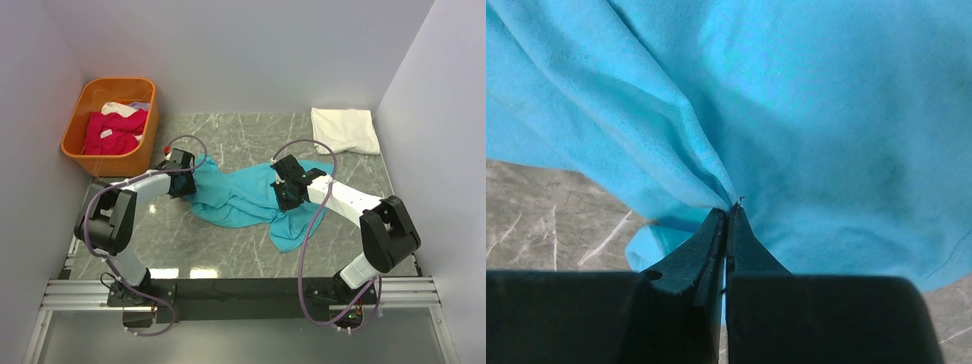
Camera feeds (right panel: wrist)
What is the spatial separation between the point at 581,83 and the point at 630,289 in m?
0.14

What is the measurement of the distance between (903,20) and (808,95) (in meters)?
0.05

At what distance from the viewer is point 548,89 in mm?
159

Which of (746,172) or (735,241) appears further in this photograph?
(746,172)

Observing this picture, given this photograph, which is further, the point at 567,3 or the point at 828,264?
the point at 828,264

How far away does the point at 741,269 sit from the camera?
80 mm

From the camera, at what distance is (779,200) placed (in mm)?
189

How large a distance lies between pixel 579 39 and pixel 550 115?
40mm

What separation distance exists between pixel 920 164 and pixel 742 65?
4.17 inches

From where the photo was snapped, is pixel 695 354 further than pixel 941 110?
No

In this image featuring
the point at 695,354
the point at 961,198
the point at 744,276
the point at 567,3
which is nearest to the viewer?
the point at 744,276

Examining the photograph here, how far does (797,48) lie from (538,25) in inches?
4.53

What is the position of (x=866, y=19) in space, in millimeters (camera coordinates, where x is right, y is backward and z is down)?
(61, -144, -73)

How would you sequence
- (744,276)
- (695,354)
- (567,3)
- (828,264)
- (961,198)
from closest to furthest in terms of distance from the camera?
(744,276), (695,354), (567,3), (961,198), (828,264)

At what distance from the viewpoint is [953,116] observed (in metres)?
0.16

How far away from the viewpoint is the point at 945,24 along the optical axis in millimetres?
140

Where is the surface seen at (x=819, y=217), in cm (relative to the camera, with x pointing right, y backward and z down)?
(5.3, -19.5, 2.1)

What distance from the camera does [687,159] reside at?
16.5cm

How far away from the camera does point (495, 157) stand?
19.3cm

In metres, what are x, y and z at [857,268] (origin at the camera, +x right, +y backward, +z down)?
(0.080, -0.206, 0.054)

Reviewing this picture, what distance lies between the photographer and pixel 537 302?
33mm

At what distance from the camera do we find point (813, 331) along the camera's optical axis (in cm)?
3.0

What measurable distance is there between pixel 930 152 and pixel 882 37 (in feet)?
0.21
